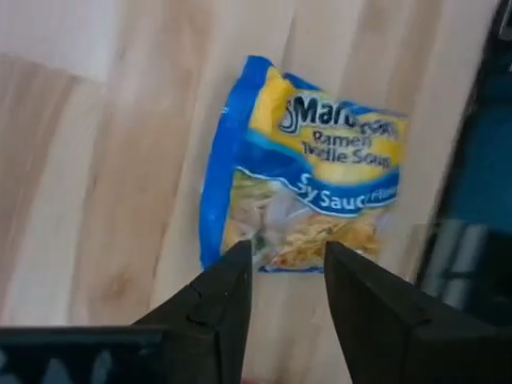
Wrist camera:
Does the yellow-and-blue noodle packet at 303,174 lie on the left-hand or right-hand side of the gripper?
Right.
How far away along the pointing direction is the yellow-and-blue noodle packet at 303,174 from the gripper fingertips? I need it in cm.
8.2 cm.
